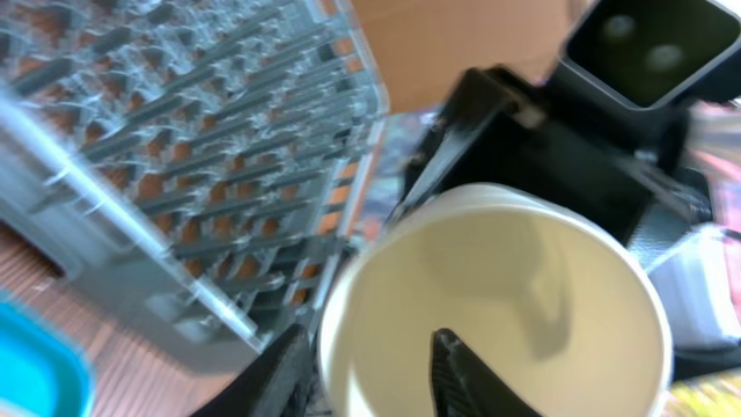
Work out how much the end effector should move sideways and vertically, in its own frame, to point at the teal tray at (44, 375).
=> The gripper should go 212 millimeters to the left and 131 millimeters down.
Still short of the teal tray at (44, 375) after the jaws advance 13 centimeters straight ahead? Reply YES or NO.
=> NO
